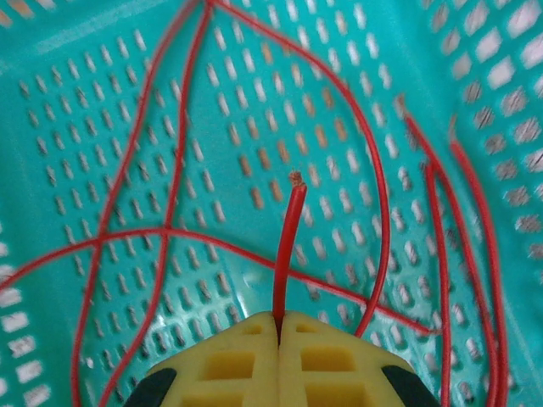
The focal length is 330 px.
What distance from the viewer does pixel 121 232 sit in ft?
0.49

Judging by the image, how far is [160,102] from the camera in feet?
0.50

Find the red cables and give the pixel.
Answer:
[379, 170]

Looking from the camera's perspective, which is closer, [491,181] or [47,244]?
[491,181]

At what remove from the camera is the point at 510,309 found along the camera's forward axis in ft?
0.44

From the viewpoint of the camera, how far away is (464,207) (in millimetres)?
137

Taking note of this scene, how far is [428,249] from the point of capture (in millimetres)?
139

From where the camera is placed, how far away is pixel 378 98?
144mm

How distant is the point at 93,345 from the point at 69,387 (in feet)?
0.06

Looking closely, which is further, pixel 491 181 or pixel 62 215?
pixel 62 215

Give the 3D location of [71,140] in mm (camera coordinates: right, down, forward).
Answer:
(-95, -30, 155)

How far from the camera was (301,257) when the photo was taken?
0.14 metres

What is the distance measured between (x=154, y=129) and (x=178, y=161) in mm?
20

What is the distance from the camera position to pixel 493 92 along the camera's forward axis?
0.12 metres

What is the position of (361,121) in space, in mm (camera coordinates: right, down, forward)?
(38, -35, 143)

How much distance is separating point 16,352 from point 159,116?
0.372 ft

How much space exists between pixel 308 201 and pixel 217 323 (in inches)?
2.65

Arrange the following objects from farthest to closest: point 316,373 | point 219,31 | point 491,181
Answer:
point 219,31 > point 491,181 > point 316,373
